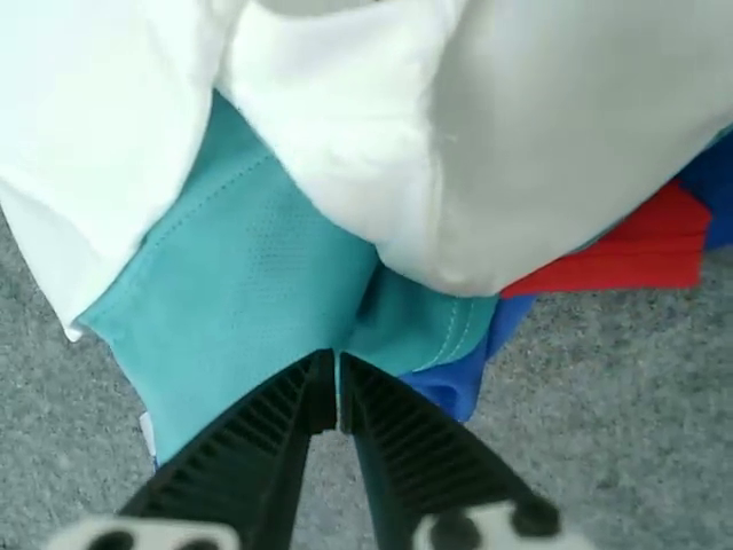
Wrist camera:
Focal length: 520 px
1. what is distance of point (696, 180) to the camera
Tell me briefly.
Roughly 0.163 m.
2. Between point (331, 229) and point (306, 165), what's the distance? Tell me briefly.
Just about 0.026 m.
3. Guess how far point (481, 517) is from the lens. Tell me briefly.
Point (481, 517) sits about 0.075 m away.
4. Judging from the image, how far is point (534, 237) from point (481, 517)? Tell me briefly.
They're about 0.071 m apart.
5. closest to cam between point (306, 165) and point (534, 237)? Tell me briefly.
Pretty sure it's point (306, 165).
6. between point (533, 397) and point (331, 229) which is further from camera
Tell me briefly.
I think point (533, 397).
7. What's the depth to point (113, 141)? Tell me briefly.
Roughly 0.110 m from the viewpoint.
